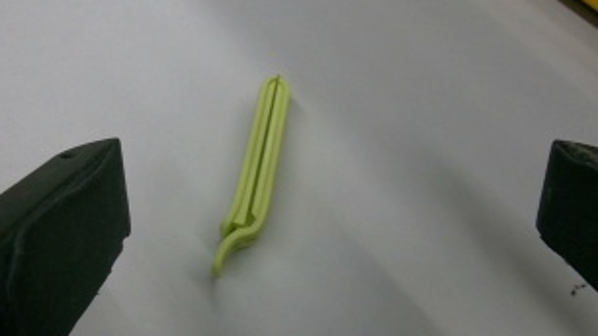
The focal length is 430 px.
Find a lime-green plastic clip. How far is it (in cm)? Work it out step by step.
Pixel: (258, 163)
Endpoints: (236, 250), (283, 80)
Size in the image = √((283 − 236)² + (250 − 80)²) = 176 px
True size ≈ 5.7 cm
Depth = focal length × true size ÷ size in the image = 430 × 5.7 ÷ 176 = 13.9 cm
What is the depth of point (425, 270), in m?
0.130
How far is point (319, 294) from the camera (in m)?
0.123
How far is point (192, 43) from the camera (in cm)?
16.4
